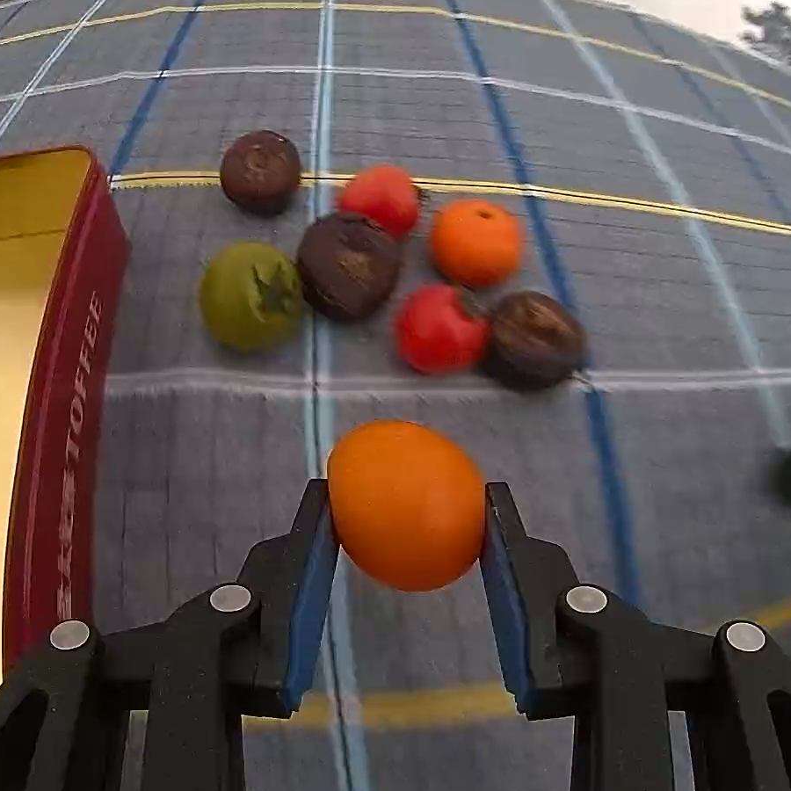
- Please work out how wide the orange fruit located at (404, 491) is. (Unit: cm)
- Around 3.1 centimetres
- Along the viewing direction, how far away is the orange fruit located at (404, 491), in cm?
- Around 10.3 centimetres
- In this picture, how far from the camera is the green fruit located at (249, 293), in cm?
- Around 16.8 centimetres
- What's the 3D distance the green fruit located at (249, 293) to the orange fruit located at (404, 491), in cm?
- Around 9.4 centimetres
